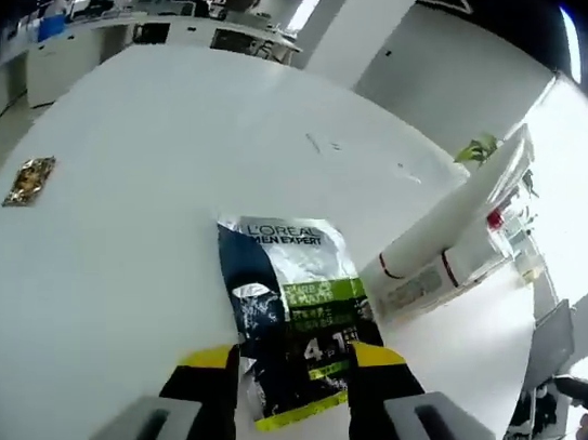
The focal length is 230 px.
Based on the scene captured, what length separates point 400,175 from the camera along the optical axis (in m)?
0.419

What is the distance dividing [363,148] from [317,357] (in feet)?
1.256

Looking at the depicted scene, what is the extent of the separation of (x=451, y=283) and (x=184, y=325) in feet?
0.572

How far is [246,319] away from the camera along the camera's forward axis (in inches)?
5.09

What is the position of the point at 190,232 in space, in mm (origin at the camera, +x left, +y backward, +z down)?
(77, -158, 9)

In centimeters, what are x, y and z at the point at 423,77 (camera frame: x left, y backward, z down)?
(-156.2, -203.9, -177.4)

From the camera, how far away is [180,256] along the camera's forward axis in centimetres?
14.3

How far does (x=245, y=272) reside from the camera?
15.0cm

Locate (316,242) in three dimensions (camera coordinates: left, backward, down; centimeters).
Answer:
(-2.0, -19.9, 2.0)

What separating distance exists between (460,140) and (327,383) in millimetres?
2601

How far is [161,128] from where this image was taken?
21.9 cm

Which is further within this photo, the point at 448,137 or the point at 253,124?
the point at 448,137

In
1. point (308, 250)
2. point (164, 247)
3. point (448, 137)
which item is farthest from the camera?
point (448, 137)

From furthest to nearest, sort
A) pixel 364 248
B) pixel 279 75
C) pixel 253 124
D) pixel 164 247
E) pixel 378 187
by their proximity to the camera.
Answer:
pixel 279 75 > pixel 378 187 > pixel 253 124 > pixel 364 248 > pixel 164 247

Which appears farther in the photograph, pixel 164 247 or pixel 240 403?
pixel 164 247

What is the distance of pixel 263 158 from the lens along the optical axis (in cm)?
25.3

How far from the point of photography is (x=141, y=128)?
8.11 inches

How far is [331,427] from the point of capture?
0.341 feet

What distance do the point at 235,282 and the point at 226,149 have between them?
6.12 inches

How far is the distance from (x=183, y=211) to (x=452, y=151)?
2585 mm

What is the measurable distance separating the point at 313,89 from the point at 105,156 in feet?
1.881

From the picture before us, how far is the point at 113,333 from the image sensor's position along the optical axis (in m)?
0.091

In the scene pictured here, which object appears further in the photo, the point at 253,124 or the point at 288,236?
the point at 253,124
